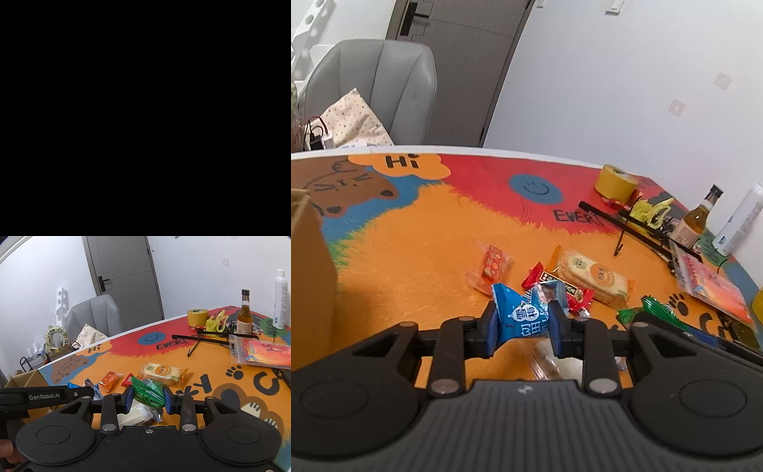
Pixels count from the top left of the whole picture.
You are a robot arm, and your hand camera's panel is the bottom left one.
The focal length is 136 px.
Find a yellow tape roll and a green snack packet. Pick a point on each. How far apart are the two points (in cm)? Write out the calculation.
Yellow tape roll: at (197, 316), depth ~ 44.0 cm
Green snack packet: at (149, 393), depth ~ 12.6 cm
Difference in the image plane ~ 23.9 cm
Depth difference = 44.0 - 12.6 = 31.4 cm
Straight-line distance = sqrt(difference in the image plane**2 + depth difference**2) = sqrt(23.9**2 + 31.4**2) = 39.5 cm
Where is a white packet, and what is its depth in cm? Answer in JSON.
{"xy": [134, 414], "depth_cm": 19.1}
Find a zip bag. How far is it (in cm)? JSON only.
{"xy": [260, 352], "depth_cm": 24.2}
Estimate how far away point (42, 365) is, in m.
1.708
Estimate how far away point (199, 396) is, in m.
0.226
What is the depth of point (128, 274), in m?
1.642
